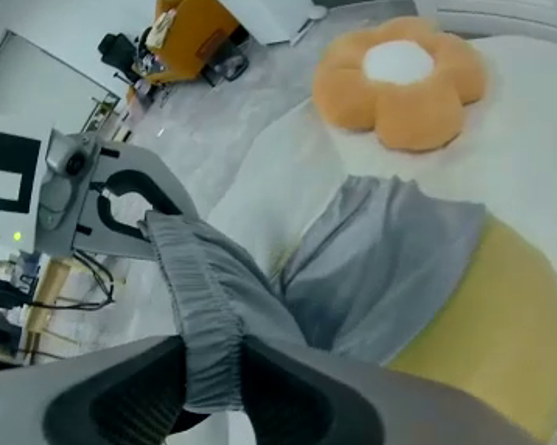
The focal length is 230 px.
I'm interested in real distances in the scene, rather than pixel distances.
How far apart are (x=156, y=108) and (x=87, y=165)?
2.805m

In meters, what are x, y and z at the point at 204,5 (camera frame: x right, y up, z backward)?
(-0.364, 1.339, -1.092)

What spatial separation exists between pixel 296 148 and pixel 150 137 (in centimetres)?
212.4

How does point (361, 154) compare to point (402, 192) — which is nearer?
point (402, 192)

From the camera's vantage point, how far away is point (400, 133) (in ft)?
1.086

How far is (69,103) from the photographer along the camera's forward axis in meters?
2.236

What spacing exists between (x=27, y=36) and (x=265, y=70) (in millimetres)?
3437

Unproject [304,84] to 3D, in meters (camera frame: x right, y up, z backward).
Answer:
(0.127, 0.563, -0.916)

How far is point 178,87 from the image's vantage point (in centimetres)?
204.9

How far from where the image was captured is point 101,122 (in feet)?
8.477

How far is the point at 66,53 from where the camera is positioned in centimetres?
187.2

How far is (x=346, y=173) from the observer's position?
397 millimetres

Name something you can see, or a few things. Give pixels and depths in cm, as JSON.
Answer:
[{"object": "waistband", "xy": [201, 290], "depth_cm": 11.5}]

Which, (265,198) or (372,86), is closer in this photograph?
(372,86)

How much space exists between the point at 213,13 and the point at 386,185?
156.8 centimetres

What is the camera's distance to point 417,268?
0.247 meters

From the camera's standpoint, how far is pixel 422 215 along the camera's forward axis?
0.275 meters
